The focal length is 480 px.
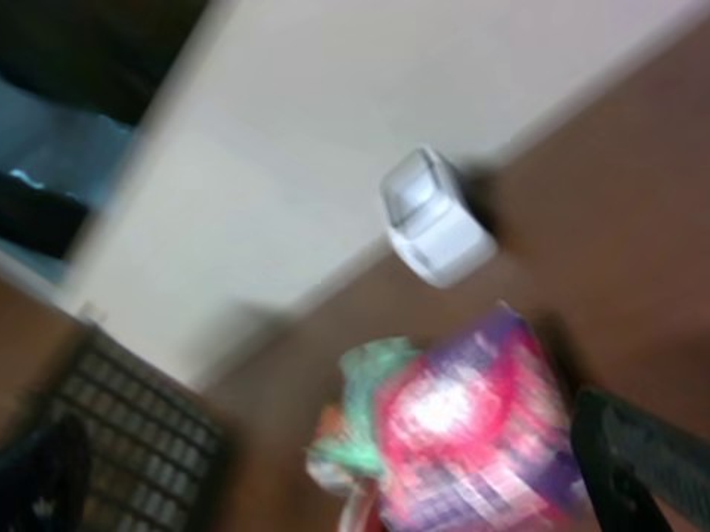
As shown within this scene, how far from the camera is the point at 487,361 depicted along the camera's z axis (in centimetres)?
30.2

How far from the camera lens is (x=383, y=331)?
0.548 meters

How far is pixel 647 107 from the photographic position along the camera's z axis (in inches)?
17.17

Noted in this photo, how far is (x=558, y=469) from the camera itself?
0.255m

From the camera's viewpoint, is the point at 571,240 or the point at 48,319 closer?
the point at 571,240

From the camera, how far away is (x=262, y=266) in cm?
79.0

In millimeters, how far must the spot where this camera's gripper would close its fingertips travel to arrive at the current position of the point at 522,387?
210

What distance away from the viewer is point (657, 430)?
0.077 m

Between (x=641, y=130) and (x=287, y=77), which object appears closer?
(x=641, y=130)

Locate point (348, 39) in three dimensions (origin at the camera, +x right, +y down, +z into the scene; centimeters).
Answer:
(-0.8, -25.3, 53.3)

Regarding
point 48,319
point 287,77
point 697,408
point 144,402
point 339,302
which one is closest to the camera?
point 697,408

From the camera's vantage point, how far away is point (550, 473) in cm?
25.5

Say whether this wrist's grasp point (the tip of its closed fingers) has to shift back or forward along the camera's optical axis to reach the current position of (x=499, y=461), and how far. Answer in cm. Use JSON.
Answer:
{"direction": "forward", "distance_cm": 16.4}

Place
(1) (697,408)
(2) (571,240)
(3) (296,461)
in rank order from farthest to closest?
(3) (296,461)
(2) (571,240)
(1) (697,408)

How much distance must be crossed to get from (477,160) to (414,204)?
0.138 m

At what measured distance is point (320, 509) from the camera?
0.439m

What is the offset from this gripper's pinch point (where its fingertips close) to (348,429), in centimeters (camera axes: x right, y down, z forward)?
(0.2, 9.7, 29.2)

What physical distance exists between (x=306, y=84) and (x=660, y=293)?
0.432 metres

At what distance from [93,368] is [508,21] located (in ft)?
2.058

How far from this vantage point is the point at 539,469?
252mm

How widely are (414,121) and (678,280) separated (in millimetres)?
353

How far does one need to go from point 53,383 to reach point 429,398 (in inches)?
18.50

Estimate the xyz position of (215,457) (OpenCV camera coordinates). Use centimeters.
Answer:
(-19.5, 26.6, 65.3)

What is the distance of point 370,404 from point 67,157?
63.4 centimetres

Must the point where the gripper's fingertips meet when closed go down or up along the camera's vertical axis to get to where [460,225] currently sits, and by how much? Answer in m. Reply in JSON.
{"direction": "up", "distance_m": 0.074}

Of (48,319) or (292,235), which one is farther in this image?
(48,319)

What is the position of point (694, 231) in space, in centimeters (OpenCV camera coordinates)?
(21.6, -2.2, 32.3)
